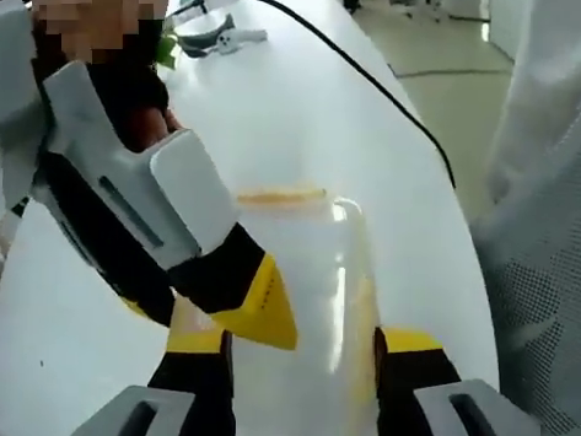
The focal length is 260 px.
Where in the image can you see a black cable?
[359,68]

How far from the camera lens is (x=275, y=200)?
263mm

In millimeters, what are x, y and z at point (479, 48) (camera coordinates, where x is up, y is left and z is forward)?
(1585, -1769, 1562)

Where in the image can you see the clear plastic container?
(308, 318)

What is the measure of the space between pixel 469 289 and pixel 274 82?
40.6 centimetres

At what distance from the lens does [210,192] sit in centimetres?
6.1

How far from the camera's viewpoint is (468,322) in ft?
0.505

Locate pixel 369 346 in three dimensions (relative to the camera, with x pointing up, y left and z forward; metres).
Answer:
(-0.097, -0.057, 0.171)

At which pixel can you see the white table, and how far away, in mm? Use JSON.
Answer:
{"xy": [393, 146], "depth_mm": 260}

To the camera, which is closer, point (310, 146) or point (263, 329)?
point (263, 329)

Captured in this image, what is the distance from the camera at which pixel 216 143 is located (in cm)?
34.8

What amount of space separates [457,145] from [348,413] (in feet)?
4.578

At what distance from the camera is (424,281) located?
0.600 feet

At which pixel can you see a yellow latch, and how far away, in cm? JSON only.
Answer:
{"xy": [283, 199], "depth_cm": 26.0}

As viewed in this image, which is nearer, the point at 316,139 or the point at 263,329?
the point at 263,329

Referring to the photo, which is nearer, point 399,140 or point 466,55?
point 399,140

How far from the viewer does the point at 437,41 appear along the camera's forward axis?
1.735 m

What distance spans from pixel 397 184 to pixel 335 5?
74.8cm

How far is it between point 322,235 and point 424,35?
273.8cm

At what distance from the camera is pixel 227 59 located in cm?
53.2

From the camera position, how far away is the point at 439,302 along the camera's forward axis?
6.72 inches
